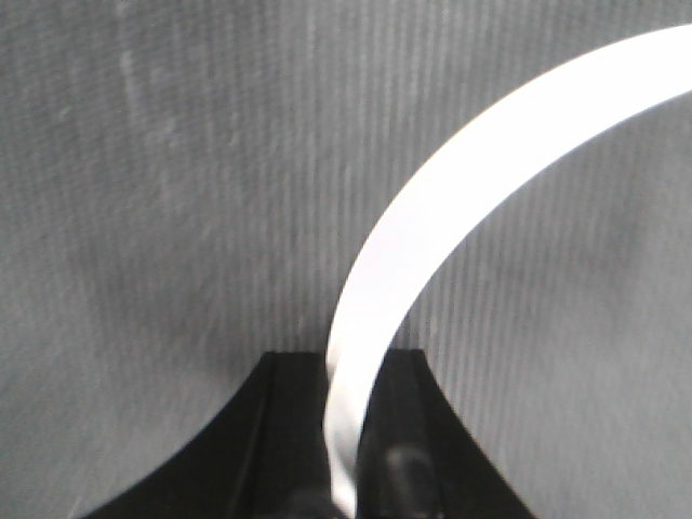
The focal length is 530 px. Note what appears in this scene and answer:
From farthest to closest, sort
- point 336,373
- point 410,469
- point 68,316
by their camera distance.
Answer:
point 68,316
point 336,373
point 410,469

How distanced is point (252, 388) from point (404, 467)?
3.1 centimetres

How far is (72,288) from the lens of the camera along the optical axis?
0.122m

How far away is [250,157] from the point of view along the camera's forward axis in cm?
11.1

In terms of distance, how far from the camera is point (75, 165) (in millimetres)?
112

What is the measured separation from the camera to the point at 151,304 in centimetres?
12.3

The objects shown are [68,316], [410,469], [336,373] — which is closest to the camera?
[410,469]

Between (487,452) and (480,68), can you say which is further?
(487,452)

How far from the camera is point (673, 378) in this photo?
0.132m

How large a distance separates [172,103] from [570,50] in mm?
79

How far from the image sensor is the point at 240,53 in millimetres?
103

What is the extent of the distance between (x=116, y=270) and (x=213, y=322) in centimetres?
2.5

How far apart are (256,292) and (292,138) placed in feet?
0.119

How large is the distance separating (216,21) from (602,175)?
0.276 ft

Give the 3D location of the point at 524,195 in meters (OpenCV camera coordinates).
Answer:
(0.041, -0.009, 0.114)

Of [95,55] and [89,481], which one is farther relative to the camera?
[89,481]

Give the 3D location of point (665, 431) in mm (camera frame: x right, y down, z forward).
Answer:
(84, 50, 137)

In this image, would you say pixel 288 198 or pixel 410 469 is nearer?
pixel 410 469

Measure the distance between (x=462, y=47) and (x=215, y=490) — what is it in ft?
0.287

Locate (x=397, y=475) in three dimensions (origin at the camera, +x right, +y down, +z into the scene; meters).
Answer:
(0.009, 0.034, 0.077)

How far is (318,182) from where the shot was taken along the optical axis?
0.113m

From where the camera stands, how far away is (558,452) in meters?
0.138

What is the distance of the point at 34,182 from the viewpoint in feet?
0.372
